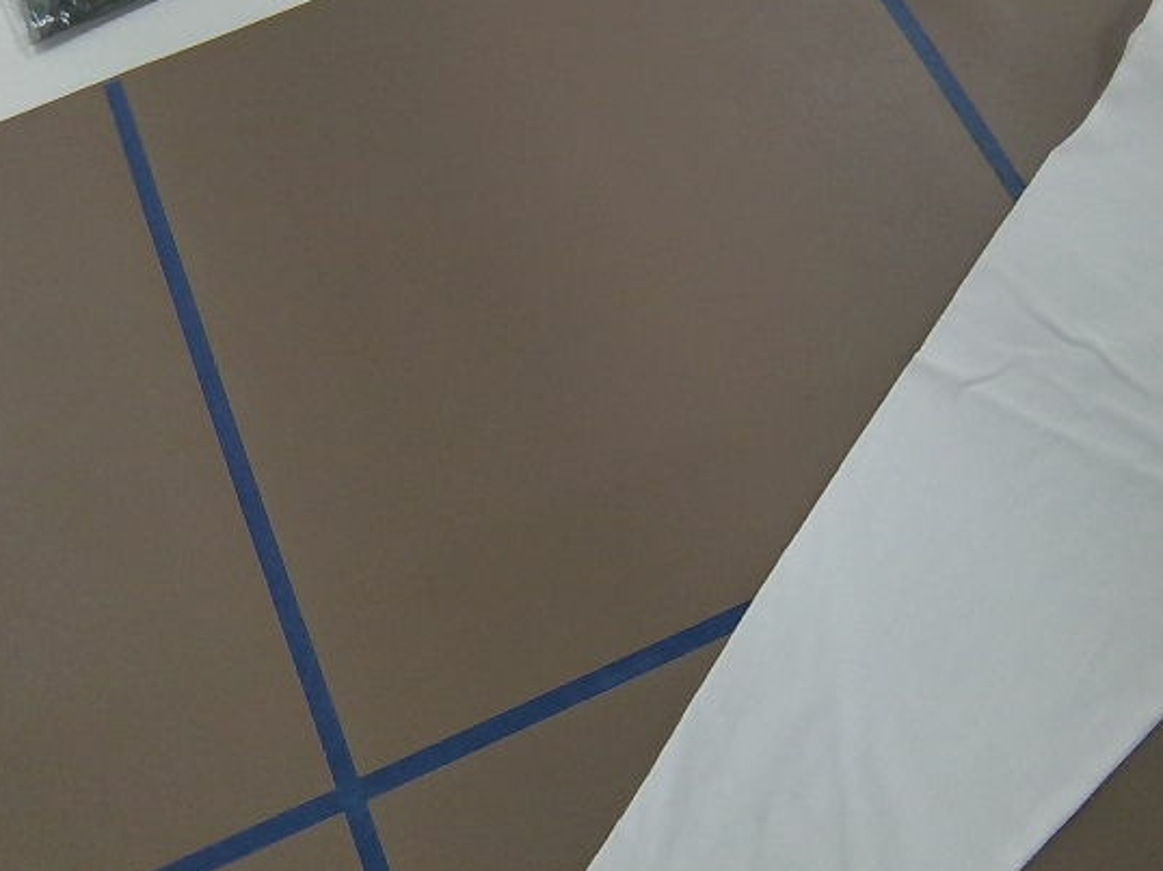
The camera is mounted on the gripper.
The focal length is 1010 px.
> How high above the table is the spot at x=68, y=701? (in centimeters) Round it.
Approximately 0 centimetres.
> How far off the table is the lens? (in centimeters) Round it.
Approximately 45 centimetres.
